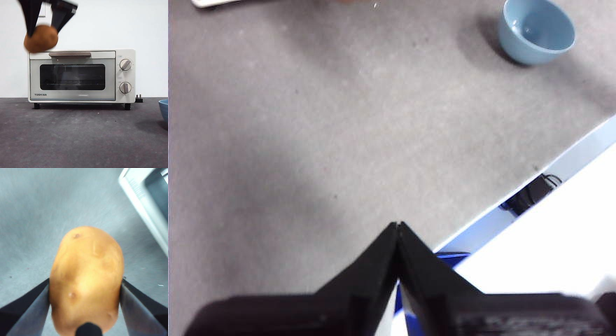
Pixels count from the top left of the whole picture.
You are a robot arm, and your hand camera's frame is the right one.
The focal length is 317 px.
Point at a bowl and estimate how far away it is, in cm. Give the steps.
Position in the image: (537, 31)
Edges: (498, 32), (575, 32)
Apparent span = 575 − 498 = 77 px
Real span ≈ 11.4 cm
Distance from the camera = focal length × real span / apparent span = 317 × 11.4 / 77 = 46.9 cm
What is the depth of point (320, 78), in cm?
41.6
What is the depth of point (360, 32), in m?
0.462
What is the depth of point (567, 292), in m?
0.388
